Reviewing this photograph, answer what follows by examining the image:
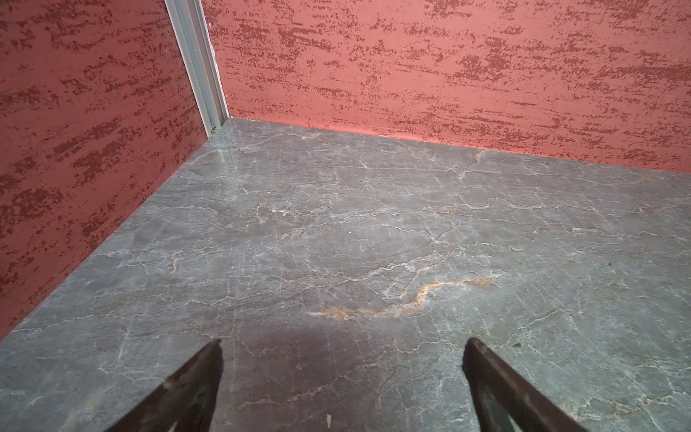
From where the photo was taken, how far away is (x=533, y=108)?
0.381m

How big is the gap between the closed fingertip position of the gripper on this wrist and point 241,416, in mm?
107

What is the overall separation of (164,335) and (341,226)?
0.173m

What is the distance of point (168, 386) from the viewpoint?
2.79 inches

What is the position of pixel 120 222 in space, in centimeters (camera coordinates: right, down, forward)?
(-28.0, 0.9, 30.6)

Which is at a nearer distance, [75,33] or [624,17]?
[75,33]

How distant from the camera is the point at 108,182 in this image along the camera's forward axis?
283 millimetres

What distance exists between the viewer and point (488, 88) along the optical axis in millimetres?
370

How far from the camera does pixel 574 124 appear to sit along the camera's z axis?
38.8 centimetres

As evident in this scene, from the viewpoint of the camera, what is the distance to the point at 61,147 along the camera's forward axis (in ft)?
0.768

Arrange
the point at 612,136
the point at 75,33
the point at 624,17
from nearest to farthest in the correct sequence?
1. the point at 75,33
2. the point at 624,17
3. the point at 612,136

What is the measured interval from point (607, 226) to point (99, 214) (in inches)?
23.68

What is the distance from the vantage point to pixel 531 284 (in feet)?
0.756

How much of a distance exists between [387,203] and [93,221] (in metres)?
0.337

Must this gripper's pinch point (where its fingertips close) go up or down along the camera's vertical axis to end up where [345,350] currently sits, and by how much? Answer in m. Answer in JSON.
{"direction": "down", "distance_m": 0.043}

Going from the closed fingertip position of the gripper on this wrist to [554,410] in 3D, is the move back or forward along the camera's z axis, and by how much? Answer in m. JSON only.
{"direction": "back", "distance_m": 0.033}

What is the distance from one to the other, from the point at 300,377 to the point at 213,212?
18.6 cm

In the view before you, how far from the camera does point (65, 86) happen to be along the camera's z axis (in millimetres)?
233

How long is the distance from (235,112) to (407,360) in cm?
46.3

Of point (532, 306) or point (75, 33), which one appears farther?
point (75, 33)

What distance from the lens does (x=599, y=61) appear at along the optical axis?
0.331m

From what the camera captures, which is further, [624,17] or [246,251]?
[624,17]

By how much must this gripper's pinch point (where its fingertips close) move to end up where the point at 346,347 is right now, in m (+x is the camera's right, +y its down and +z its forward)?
(0.004, 0.042, 0.088)

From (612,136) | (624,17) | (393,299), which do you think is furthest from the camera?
(612,136)

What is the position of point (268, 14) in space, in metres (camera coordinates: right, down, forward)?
(-0.107, -0.268, 0.349)

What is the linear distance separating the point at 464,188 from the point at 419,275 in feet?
0.526

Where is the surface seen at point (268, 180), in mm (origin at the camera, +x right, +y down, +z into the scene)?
(-96, -41, 314)
